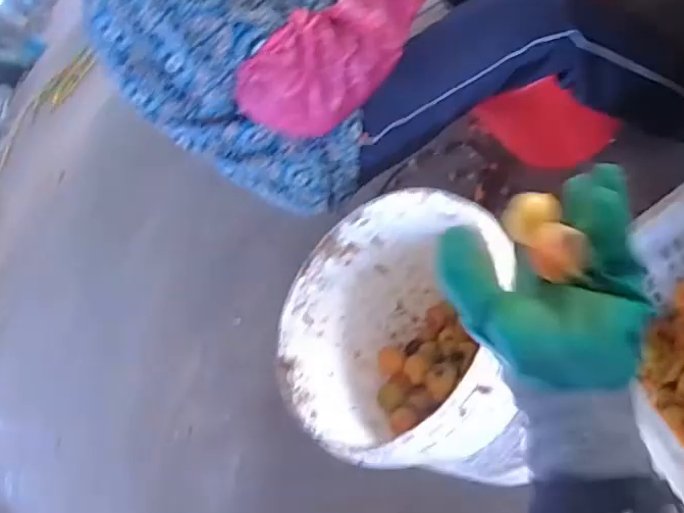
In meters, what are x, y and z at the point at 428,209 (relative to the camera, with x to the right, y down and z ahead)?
(0.100, -0.055, 0.736)

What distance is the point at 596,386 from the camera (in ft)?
0.941

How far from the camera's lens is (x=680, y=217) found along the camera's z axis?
61.0 centimetres

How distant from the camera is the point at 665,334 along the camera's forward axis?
717mm

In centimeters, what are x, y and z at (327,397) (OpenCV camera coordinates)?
(-2.1, 17.2, 77.8)

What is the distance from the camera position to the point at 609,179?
34.0 centimetres

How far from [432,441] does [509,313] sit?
12.48 inches

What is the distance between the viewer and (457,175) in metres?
1.183

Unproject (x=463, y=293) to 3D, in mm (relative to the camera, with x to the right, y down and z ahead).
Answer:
(67, 20, 343)

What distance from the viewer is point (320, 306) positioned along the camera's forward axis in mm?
819

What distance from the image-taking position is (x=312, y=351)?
2.621 ft

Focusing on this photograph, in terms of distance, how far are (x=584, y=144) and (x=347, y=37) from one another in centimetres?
48.4

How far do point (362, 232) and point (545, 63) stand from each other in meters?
0.310

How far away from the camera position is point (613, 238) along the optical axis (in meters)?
0.334

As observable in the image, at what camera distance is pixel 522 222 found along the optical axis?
0.376 meters

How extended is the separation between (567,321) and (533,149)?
70.8 cm
